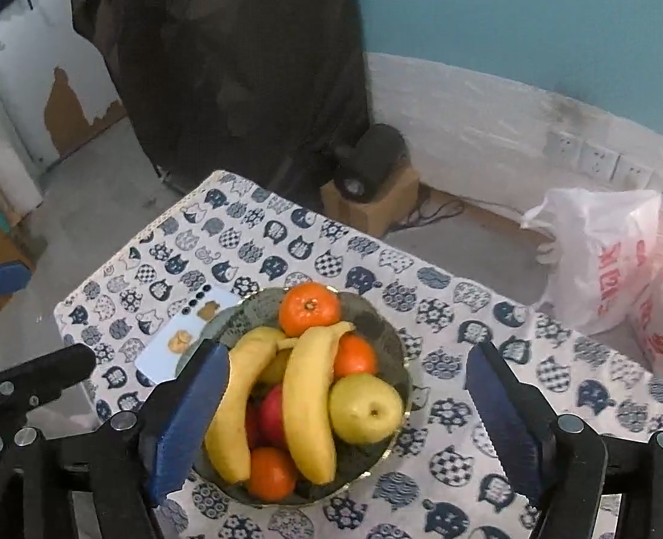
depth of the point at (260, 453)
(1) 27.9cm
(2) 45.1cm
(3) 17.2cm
1

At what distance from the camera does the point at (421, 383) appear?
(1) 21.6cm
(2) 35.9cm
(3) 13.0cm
2

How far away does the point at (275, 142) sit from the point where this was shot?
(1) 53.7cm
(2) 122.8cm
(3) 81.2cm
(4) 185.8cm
3

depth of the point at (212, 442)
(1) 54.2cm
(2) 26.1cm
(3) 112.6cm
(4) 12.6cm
2

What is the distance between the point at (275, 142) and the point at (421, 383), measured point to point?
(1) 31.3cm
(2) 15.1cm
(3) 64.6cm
3

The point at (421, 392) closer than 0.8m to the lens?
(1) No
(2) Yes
2

